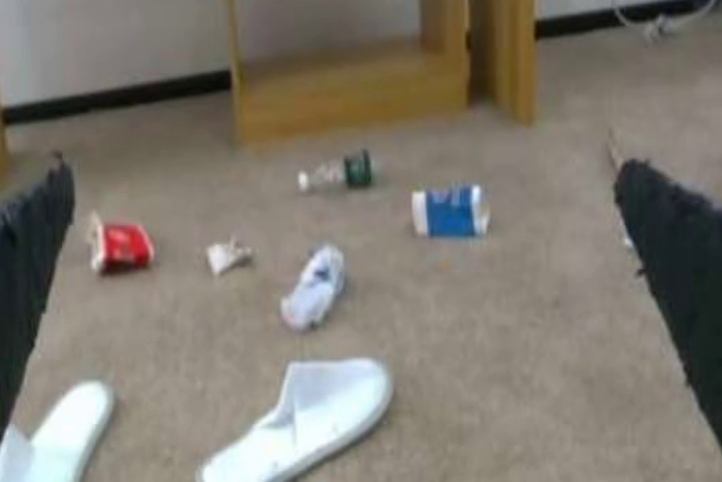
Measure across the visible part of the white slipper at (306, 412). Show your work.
Real size ≈ 24.8 cm
Edge pixels: (196, 479), (383, 366)
Size in the image = √((383 − 196)² + (479 − 366)²) = 218 px
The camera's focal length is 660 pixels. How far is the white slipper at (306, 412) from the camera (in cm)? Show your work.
Distance = focal length × real size ÷ size in the image = 660 × 24.8 ÷ 218 = 75.1 cm
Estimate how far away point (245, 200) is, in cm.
136.9
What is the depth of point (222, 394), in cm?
86.8
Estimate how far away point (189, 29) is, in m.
2.03
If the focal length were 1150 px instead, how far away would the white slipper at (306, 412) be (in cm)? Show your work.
Distance = focal length × real size ÷ size in the image = 1150 × 24.8 ÷ 218 = 130.8 cm
